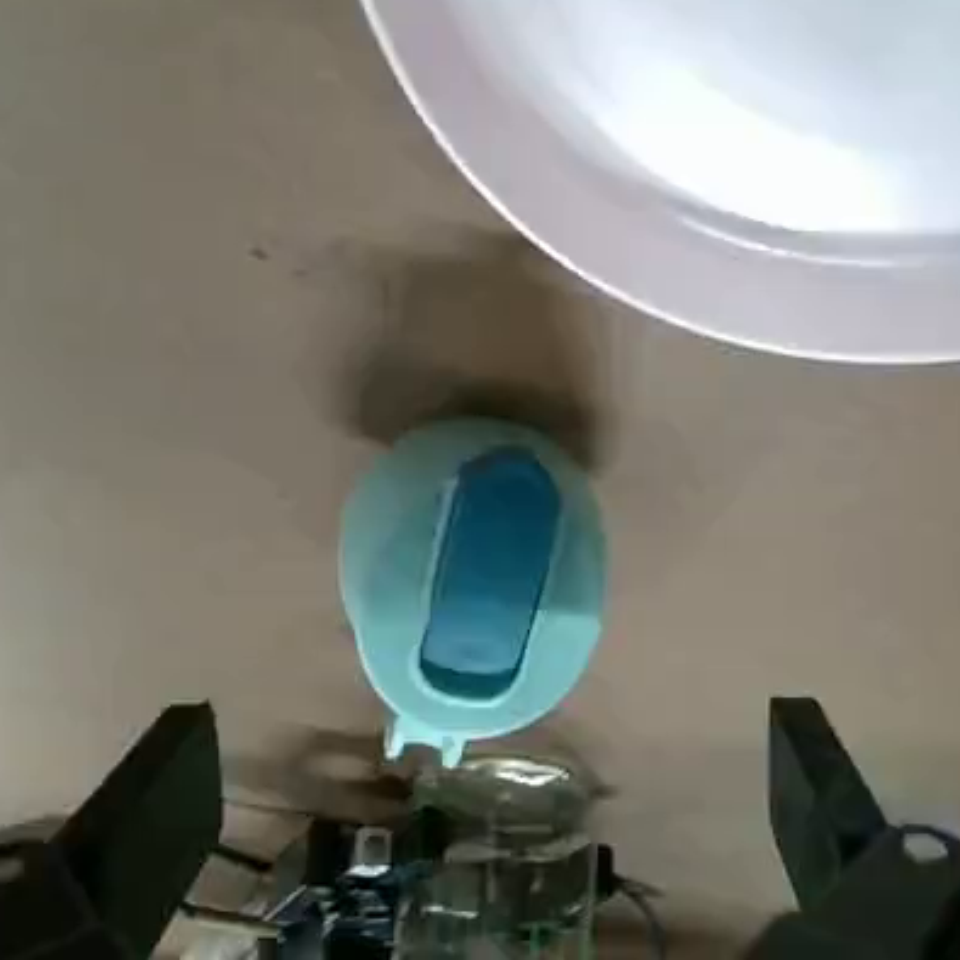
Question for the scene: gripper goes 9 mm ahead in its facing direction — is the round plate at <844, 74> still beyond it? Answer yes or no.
yes
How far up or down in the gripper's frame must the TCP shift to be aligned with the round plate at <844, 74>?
up: 0.107 m
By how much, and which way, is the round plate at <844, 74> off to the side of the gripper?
right: 0.059 m
